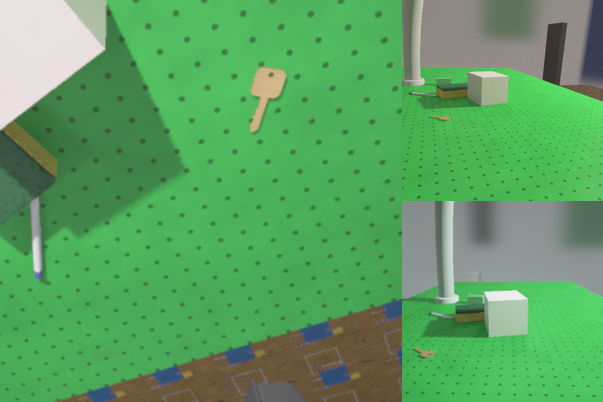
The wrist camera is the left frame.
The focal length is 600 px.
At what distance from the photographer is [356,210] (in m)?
0.543

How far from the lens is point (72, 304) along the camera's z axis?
57.4 centimetres

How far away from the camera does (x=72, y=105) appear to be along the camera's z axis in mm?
449

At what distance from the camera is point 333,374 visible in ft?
7.366

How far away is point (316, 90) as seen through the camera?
0.468 meters

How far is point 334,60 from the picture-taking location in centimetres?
45.6

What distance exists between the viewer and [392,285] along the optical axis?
60.4 cm

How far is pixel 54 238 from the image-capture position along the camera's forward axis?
52.3 centimetres
